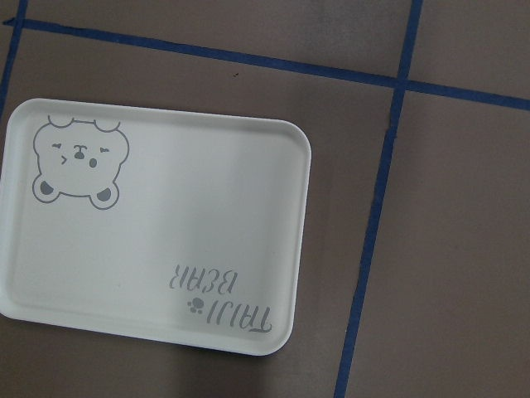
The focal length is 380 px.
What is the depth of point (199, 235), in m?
0.378
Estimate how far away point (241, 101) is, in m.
0.380
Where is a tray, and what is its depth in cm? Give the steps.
Position in the image: (151, 223)
Edge pixels: (137, 337), (162, 109)
Apparent size = √((162 − 137)² + (337 − 109)²) = 229 px
Real size ≈ 22.6 cm
Depth = focal length × real size / apparent size = 380 × 22.6 / 229 = 37.5 cm
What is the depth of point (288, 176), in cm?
37.1
